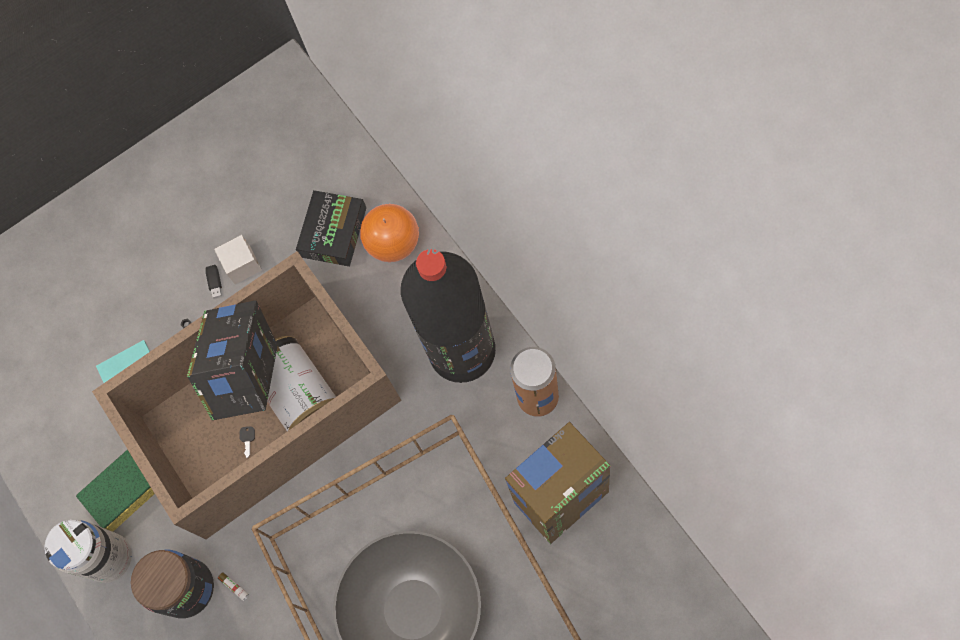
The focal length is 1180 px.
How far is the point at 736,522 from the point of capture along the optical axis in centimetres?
206.3

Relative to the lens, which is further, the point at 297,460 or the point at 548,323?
the point at 548,323

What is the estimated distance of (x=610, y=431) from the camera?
2.13 meters

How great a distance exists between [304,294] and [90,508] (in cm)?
37.8

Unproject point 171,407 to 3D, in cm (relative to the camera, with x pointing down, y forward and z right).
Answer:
(11.4, 154.4, -40.2)

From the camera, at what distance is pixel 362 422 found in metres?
1.50

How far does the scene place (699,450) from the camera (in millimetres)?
2110

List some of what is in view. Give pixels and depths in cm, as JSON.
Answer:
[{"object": "bottle", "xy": [449, 315], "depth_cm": 129.3}, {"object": "box", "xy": [331, 228], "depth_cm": 157.6}]

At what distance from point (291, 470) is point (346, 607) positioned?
0.602 feet

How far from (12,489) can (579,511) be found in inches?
28.86

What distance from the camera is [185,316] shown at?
1586 mm

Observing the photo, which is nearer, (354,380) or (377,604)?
(377,604)

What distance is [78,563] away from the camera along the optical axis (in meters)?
1.36

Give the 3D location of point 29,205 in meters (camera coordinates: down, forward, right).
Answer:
(-0.159, 1.641, -0.624)

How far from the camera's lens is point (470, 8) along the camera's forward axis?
8.027ft

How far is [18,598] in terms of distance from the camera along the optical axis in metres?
1.76

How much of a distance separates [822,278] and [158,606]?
1.36m
